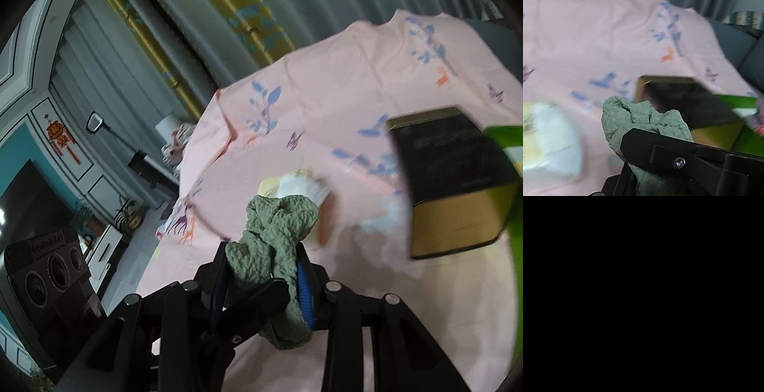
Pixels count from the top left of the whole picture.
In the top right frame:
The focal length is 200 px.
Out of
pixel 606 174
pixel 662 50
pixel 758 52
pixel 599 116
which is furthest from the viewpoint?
pixel 758 52

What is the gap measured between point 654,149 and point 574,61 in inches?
19.86

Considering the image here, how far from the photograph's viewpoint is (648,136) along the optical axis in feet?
0.325

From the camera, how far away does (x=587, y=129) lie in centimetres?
32.3

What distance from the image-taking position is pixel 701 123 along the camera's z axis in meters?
0.242

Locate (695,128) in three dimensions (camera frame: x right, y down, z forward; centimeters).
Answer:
(6.1, 3.6, 22.9)

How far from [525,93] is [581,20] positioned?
0.318 m

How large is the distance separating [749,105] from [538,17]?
2.120 ft

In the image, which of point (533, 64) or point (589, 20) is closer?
point (533, 64)

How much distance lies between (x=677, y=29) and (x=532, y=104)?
0.579 m

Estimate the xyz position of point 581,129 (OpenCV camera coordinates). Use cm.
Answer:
(-10.4, 5.0, 32.0)

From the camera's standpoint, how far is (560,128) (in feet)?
0.768

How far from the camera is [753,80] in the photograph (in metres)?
0.847

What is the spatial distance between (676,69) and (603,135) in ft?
1.283

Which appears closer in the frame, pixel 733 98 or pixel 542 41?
pixel 733 98

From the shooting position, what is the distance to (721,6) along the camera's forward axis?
1.332m

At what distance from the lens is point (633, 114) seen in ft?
0.446

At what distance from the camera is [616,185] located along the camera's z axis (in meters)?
0.091

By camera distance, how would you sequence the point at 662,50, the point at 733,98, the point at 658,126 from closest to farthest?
1. the point at 658,126
2. the point at 733,98
3. the point at 662,50

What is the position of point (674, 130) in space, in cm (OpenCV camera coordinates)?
(1.9, 2.0, 12.3)

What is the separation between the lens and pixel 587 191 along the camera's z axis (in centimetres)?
22.2

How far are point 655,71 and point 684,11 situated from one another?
1.305ft

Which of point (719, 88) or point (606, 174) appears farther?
point (719, 88)
